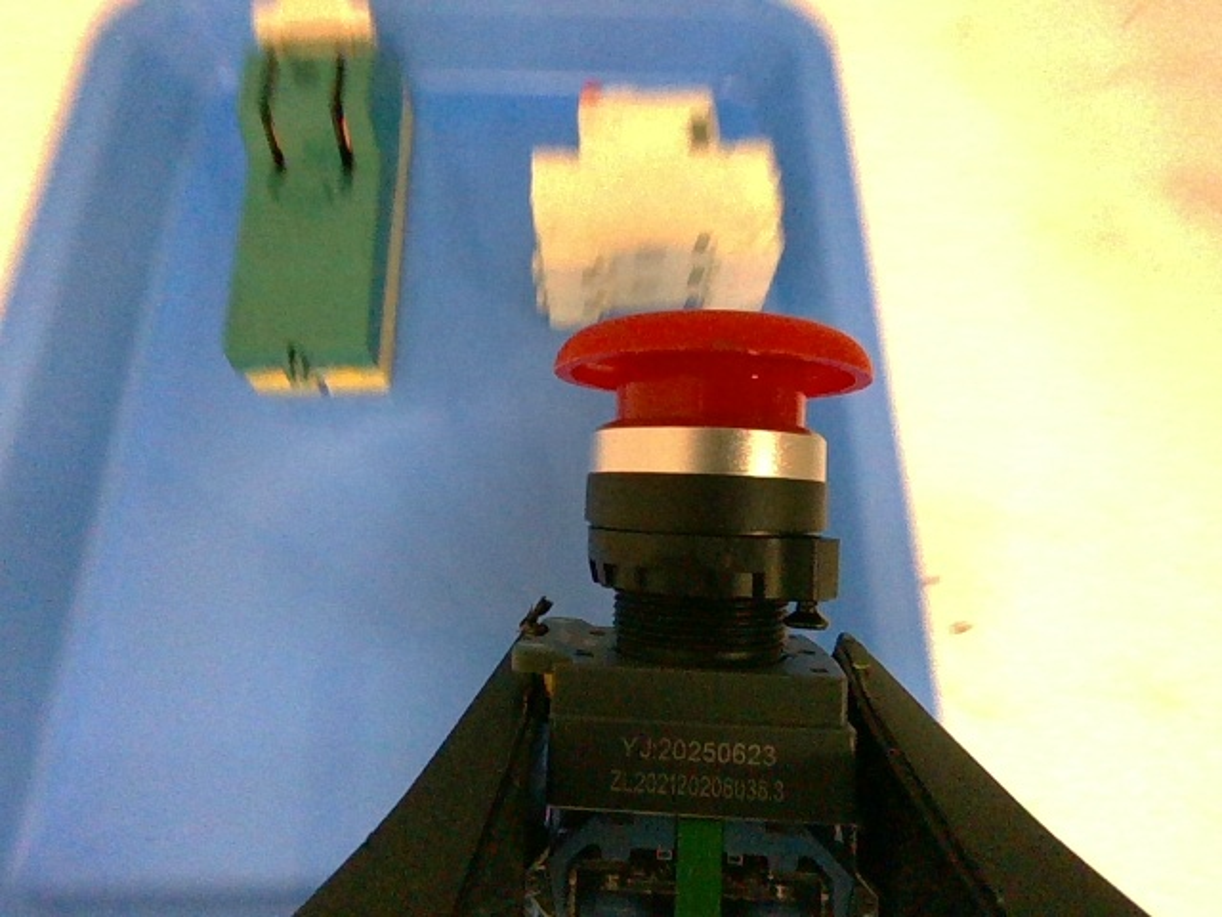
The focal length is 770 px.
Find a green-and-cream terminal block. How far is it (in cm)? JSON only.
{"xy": [316, 251], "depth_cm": 23.5}
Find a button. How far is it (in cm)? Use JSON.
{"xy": [705, 497], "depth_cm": 7.9}
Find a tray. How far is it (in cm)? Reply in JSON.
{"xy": [155, 575], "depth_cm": 22.6}
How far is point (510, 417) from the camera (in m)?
0.246
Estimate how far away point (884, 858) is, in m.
0.077
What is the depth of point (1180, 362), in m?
0.274
